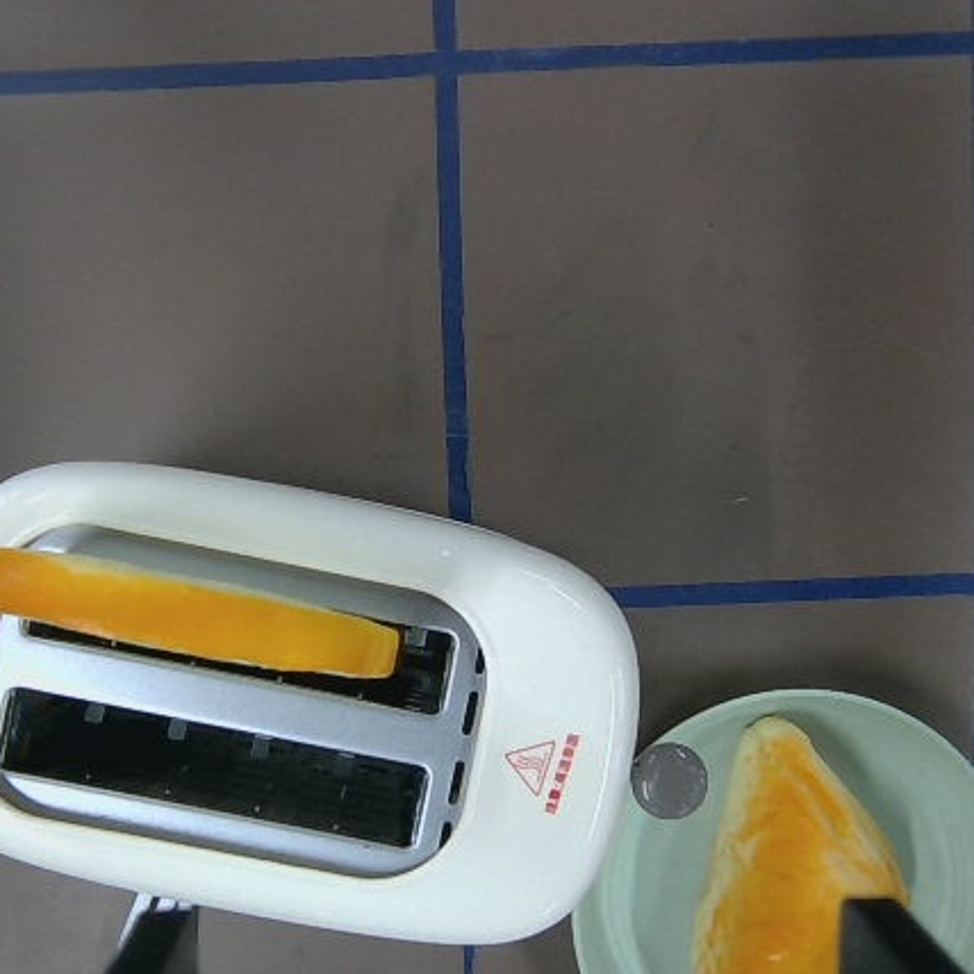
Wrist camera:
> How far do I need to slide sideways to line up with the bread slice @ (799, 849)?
right 14.1 cm
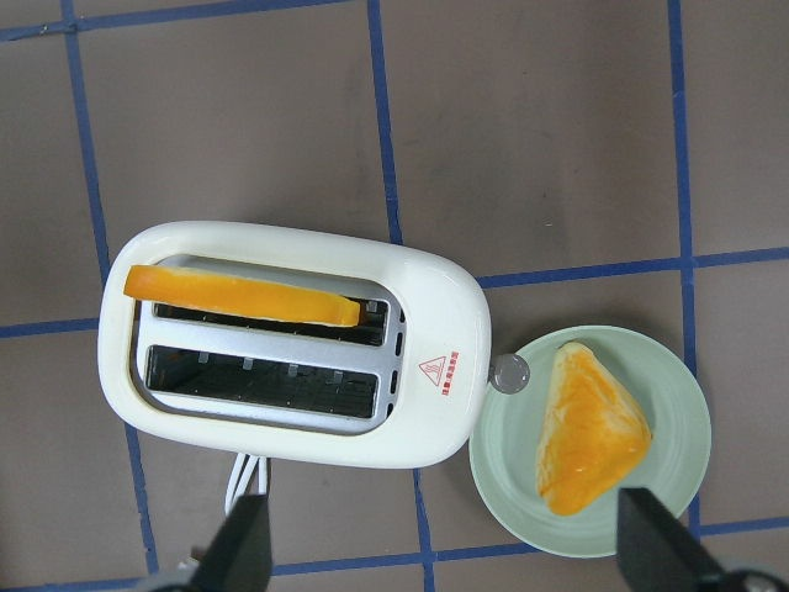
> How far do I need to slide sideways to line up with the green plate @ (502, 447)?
right 7.7 cm
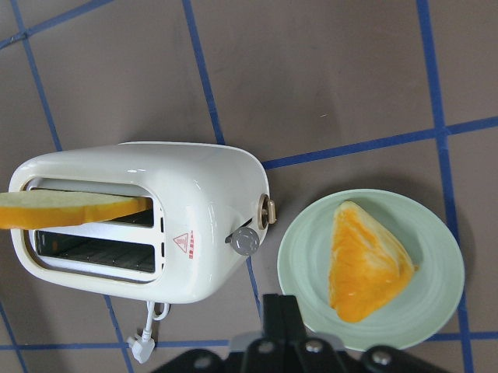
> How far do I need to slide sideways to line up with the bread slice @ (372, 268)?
right 11.2 cm
